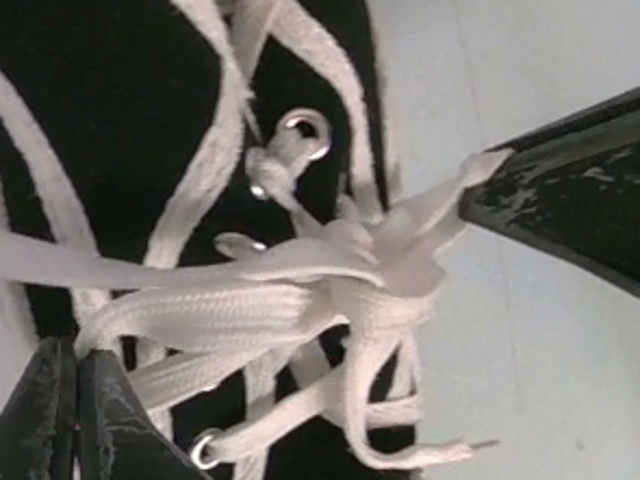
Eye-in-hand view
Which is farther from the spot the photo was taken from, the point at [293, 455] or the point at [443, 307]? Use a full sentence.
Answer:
Comparing the point at [293, 455] with the point at [443, 307], the object at greater depth is the point at [443, 307].
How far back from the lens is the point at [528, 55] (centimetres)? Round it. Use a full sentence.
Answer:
In camera coordinates, the point at [528, 55] has a depth of 32 centimeters.
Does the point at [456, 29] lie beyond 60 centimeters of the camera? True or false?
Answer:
False.
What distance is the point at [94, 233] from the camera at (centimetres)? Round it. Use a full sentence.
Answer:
Seen from the camera, the point at [94, 233] lies at a depth of 14 centimeters.
